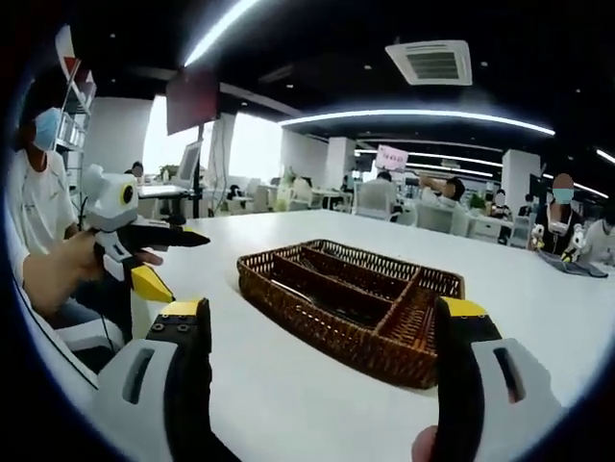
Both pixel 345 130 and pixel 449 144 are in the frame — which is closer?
pixel 449 144

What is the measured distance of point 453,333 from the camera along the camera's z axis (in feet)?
0.213

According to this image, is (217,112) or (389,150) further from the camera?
(389,150)

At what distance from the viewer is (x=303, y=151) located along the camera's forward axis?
589.0cm

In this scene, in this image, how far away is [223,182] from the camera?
454.3cm

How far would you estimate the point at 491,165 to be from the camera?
144.31 inches

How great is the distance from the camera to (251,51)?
2.367m

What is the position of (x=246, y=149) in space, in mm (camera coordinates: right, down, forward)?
(-1886, -1684, 4871)

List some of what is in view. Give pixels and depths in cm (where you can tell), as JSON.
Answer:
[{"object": "white shirt", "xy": [34, 207]}, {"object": "tray", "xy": [326, 329], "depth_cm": 21.1}]

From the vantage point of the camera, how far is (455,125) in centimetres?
330.7

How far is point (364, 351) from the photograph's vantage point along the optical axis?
0.594ft

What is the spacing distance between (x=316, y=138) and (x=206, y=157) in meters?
3.406

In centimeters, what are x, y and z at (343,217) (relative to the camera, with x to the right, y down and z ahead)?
(14.4, 1.4, 120.3)

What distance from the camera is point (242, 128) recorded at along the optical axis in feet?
15.348

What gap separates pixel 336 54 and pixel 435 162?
12.583 feet

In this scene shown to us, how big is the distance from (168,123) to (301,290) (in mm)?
1285

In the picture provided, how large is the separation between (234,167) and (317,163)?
2.571 metres

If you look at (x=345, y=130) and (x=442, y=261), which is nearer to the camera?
(x=442, y=261)
